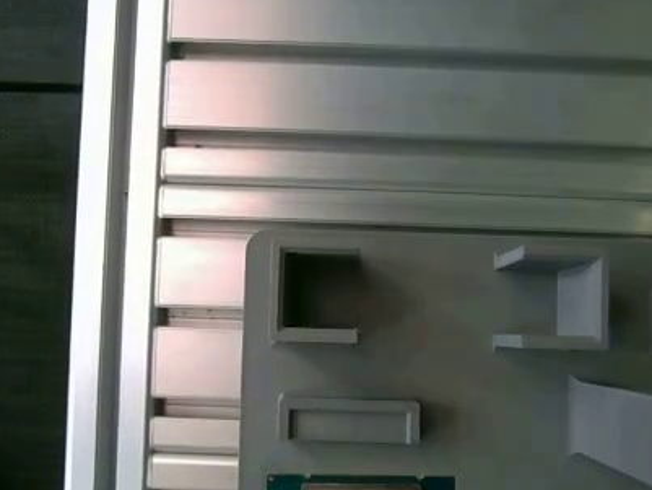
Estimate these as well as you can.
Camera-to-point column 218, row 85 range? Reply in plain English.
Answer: The estimated depth of point column 218, row 85 from the camera is 297 mm.
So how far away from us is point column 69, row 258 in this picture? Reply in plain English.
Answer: Point column 69, row 258 appears at a camera distance of 1149 mm.
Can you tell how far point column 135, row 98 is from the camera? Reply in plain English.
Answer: Point column 135, row 98 is at a depth of 296 mm.
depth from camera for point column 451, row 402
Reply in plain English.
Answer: The camera sees point column 451, row 402 at a depth of 273 mm.
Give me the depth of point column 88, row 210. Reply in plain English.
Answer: Point column 88, row 210 sits 289 mm from the camera.
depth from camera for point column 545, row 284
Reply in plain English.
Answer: Seen from the camera, point column 545, row 284 lies at a depth of 279 mm.
